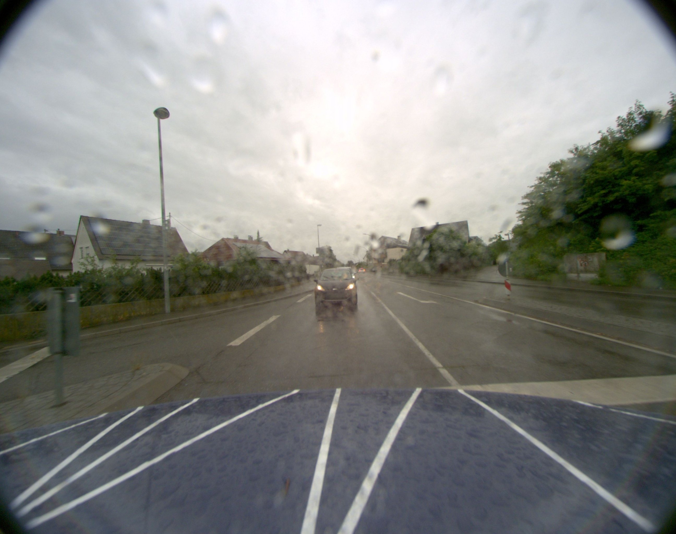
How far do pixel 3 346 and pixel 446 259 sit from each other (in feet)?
98.8

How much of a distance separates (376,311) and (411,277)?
2180cm

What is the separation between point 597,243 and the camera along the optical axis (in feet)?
46.5

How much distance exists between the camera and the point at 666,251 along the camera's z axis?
35.1ft

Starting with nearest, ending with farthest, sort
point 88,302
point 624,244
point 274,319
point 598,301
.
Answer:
point 274,319
point 88,302
point 598,301
point 624,244

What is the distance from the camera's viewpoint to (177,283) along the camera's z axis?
10.2m

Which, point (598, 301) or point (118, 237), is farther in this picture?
point (118, 237)

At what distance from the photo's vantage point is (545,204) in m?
15.9

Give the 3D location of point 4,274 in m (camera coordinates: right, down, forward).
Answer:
(-33.16, 0.45, 23.50)

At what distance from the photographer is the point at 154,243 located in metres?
29.5

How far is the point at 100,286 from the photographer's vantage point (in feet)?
27.9

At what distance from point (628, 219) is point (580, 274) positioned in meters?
3.81

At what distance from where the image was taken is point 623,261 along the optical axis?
1182 centimetres

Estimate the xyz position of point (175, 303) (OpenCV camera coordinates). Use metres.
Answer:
(-6.80, 1.39, 9.84)

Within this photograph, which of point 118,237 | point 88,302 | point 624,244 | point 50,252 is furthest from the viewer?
point 50,252

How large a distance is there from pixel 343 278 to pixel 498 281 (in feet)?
19.8

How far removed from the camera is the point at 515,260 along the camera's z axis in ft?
70.6

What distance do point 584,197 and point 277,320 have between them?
19.1 meters

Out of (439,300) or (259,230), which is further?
(259,230)

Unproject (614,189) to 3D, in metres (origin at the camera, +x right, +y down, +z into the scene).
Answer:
(15.34, -4.47, 13.23)

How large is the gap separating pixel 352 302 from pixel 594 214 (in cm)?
1634

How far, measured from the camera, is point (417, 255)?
104ft

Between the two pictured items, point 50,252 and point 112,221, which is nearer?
point 112,221
